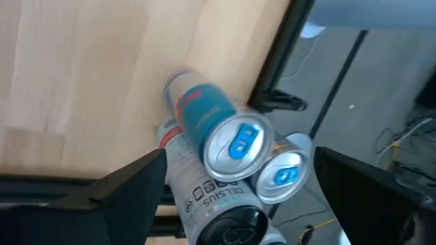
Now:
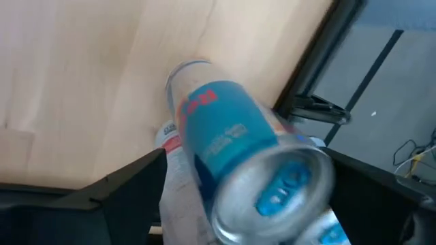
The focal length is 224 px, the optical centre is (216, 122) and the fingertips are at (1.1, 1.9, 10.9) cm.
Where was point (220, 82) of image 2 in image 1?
[203, 84]
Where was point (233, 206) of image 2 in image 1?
[215, 156]
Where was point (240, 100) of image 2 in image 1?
[215, 93]
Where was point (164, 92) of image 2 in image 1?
[162, 97]
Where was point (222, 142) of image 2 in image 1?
[206, 118]
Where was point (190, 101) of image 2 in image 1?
[184, 98]
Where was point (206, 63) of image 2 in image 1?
[192, 71]
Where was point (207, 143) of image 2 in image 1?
[198, 120]
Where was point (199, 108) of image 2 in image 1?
[191, 102]
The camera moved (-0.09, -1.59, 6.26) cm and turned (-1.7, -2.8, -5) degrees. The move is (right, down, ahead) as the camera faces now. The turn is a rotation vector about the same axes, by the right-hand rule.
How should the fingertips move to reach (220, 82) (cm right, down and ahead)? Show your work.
Same point in image 1: (203, 84)
Lens distortion: small
Without the rotation = (203, 84) rotated by (1.7, 2.8, 5) degrees = (218, 77)
Parallax in y = 77 - 82 = -5 px, too small to triangulate
Depth ≈ 13.8 cm
Right of the camera = (x - centre x) * depth / focal length = (220 - 216) * 13.8 / 224 = 0.2 cm
Down from the camera = (y - centre y) * depth / focal length = (82 - 122) * 13.8 / 224 = -2.5 cm
From the fingertips = (right, down, depth) - fingertips = (0.2, -2.5, 13.8) - (1.1, 1.9, 10.9) = (-0.9, -4.4, 2.9) cm
Between the fingers? no
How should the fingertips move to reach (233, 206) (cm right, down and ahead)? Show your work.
Same point in image 1: (215, 156)
Lens distortion: small
Without the rotation = (215, 156) rotated by (1.7, 2.8, 5) degrees = (223, 150)
Parallax in y = 150 - 206 = -56 px
Pixels from centre = 150 - 122 = 28 px
Depth = (focal length * move down - pixels from centre * move ahead) / parallax = (224 * (-1.59) - 28 * 6.26) / (-56) = (-356.16 - 175.28) / (-56) = -531.44 / (-56) = 9.5 cm
Right of the camera = (x - centre x) * depth / focal length = (233 - 216) * 9.5 / 224 = 0.7 cm
Down from the camera = (y - centre y) * depth / focal length = (206 - 122) * 9.5 / 224 = 3.6 cm
From the fingertips = (right, down, depth) - fingertips = (0.7, 3.6, 9.5) - (1.1, 1.9, 10.9) = (-0.4, 1.7, -1.4) cm
Between the fingers? maybe
